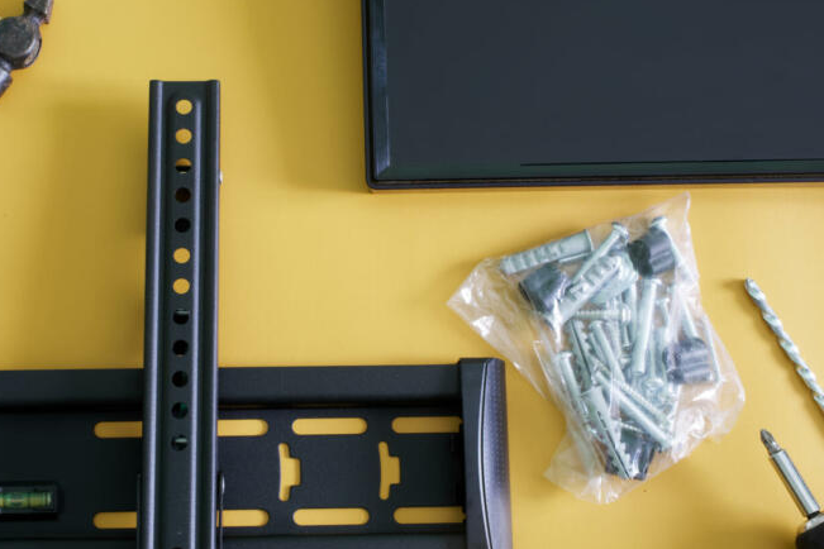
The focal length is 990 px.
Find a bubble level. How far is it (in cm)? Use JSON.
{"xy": [17, 500], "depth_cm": 55.8}
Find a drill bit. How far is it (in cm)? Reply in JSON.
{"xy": [809, 377], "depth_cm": 58.8}
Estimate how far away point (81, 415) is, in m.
0.573
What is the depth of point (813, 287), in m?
0.602
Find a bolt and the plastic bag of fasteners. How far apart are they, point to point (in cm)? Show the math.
Bolt: pixel (644, 324), depth: about 57.9 cm
Plastic bag of fasteners: pixel (610, 347), depth: about 57.6 cm
Gap across the image: about 2.4 cm
Depth gap = 57.9 - 57.6 = 0.3 cm
Straight-line distance = sqrt(gap across the image^2 + depth gap^2) = sqrt(2.4^2 + 0.3^2) = 2.4 cm
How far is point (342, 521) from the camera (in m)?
0.567
